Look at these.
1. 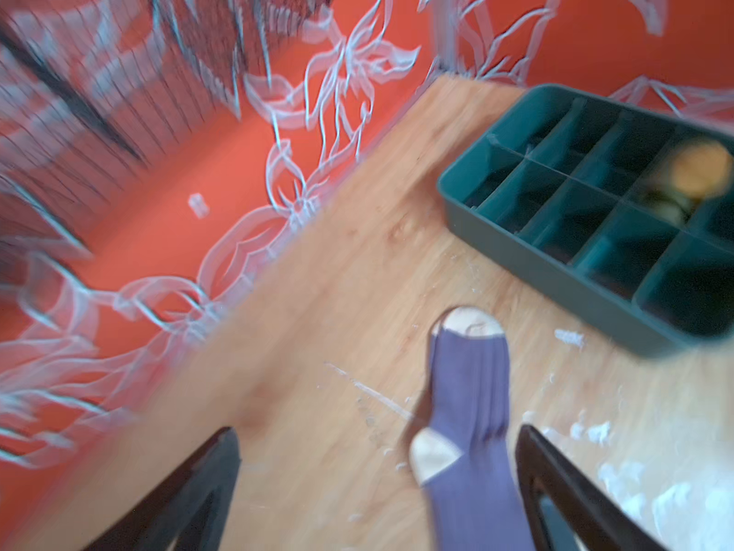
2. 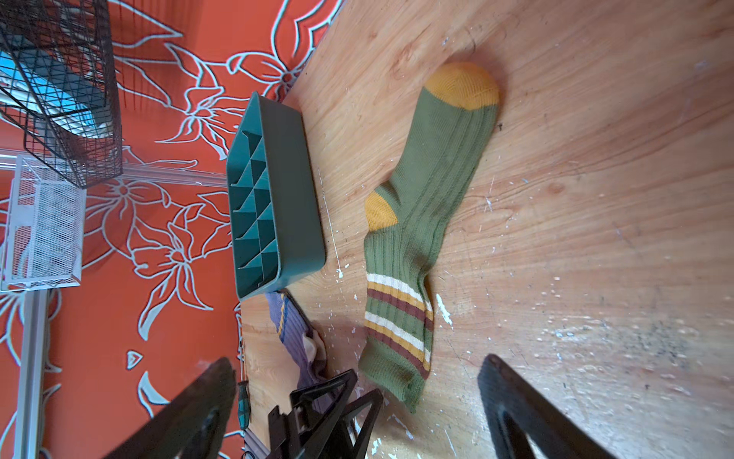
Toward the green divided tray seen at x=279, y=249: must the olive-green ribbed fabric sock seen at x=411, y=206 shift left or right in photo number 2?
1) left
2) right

1

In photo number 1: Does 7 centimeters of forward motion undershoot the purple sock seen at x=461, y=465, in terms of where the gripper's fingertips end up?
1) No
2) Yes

2

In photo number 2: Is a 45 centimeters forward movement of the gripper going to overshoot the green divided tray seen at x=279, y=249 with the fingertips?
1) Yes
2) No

1

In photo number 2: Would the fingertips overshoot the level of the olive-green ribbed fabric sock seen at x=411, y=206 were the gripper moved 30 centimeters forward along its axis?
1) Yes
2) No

1

